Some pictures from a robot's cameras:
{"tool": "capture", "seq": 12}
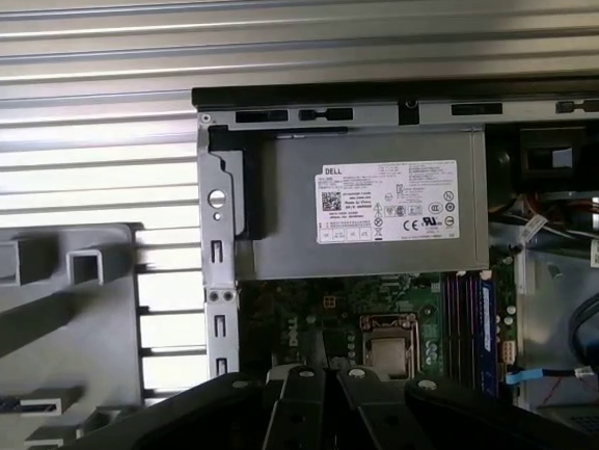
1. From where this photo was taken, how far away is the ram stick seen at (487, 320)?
Approximately 35.3 cm.
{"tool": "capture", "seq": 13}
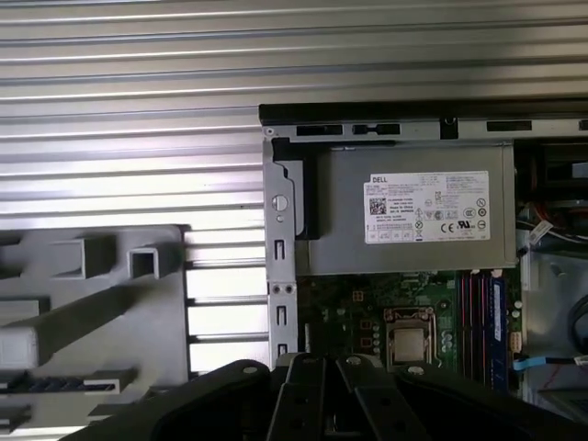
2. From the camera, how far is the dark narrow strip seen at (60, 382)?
Approximately 36.7 cm.
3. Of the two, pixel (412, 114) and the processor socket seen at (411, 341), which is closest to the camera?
Pixel (412, 114).
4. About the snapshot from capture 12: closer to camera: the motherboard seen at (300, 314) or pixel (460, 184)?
Pixel (460, 184).
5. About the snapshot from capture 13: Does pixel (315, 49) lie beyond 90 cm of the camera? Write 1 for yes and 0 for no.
0
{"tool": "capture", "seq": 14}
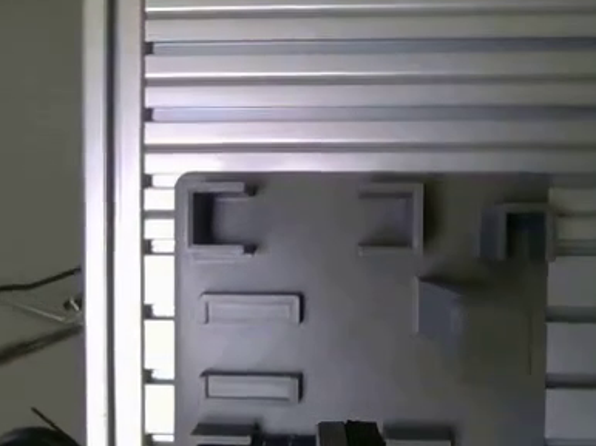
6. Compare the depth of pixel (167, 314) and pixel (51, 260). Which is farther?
Pixel (51, 260).
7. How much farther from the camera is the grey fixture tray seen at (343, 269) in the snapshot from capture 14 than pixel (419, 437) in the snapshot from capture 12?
27.3 cm.
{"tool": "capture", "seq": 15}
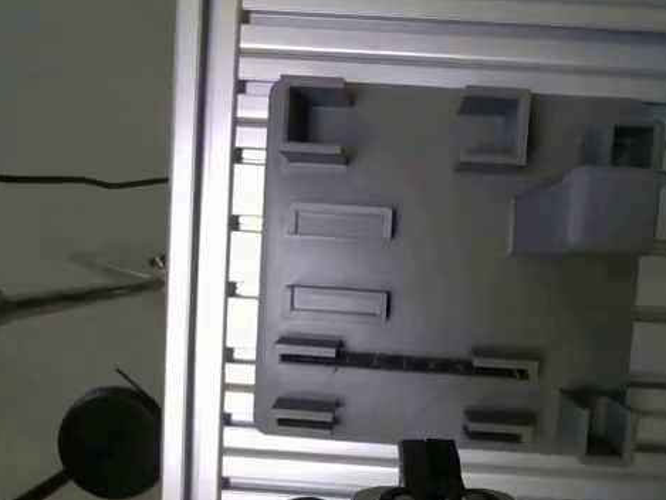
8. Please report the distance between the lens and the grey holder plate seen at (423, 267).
Approximately 31.9 cm.
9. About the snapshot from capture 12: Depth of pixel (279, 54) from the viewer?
Approximately 36.8 cm.
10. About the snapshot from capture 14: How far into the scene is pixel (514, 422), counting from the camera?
Approximately 34.9 cm.
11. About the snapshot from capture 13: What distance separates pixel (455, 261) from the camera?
Approximately 22.4 cm.
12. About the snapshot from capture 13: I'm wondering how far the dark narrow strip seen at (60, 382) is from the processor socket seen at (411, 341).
Approximately 36.0 cm.
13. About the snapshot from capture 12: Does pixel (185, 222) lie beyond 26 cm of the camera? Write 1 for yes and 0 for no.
1
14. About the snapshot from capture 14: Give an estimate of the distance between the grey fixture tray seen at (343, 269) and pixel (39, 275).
Approximately 97.4 cm.
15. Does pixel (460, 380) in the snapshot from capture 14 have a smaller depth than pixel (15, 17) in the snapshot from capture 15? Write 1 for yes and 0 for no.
1
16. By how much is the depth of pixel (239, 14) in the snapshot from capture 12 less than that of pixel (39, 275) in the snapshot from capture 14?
80.5 cm.
